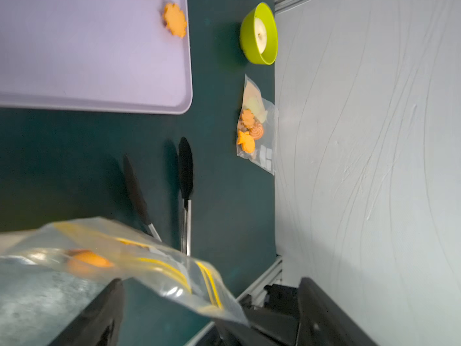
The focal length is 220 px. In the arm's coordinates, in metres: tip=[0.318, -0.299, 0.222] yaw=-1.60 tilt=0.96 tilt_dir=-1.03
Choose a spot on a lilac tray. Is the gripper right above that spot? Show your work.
Lilac tray: pixel (64, 44)
Going straight down, the gripper lands at: (54, 219)
Gap right in the image ≈ 0.009 m
Gap up in the image ≈ 0.171 m
Image right, in the arm's axes = (cos(yaw), sin(yaw)) = (cos(-1.60), sin(-1.60)) = (-0.029, -1.000)
Image up, in the arm's axes = (-sin(yaw), cos(yaw)) = (1.000, -0.029)
Move = gap right · image right + gap up · image up = 0.009 · (-0.029, -1.000) + 0.171 · (1.000, -0.029) = (0.171, -0.014) m
Target = tip + move = (0.318, -0.299) + (0.171, -0.014) = (0.489, -0.313) m
Length of the move = √(0.171² + (-0.014)²) = 0.172 m
Lined up (within 0.02 m)? 0.172 ≥ 0.02, so no
